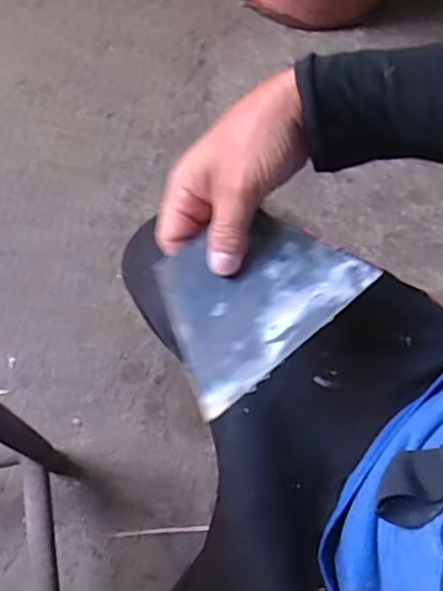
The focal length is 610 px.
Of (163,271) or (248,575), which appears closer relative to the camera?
(163,271)

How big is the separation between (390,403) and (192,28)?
0.68m

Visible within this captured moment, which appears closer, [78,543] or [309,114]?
[309,114]

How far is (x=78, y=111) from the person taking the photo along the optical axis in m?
0.88

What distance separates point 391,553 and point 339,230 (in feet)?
1.74

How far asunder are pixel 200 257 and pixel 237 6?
690 mm

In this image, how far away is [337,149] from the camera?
38.9cm

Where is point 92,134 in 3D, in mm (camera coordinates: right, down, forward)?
(-185, -230, 868)

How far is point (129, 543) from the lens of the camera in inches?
26.87

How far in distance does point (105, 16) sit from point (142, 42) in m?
0.08

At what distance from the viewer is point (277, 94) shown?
36.8cm

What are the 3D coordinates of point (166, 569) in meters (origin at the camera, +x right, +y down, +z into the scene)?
(-0.062, 0.308, 0.675)

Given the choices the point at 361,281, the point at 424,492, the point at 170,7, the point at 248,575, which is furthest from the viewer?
the point at 170,7

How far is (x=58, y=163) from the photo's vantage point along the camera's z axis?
0.84m

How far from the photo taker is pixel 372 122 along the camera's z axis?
37.2 cm

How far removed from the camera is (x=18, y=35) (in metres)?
0.91

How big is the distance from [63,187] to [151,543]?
18.67 inches

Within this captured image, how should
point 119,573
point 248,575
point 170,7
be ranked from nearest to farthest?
point 248,575
point 119,573
point 170,7

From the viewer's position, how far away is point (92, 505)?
698mm

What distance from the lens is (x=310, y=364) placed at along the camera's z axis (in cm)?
49.0

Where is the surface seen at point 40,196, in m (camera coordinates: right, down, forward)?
(-0.247, -0.135, 0.824)

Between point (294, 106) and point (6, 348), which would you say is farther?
point (6, 348)

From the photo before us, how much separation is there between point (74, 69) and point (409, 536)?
2.591 feet
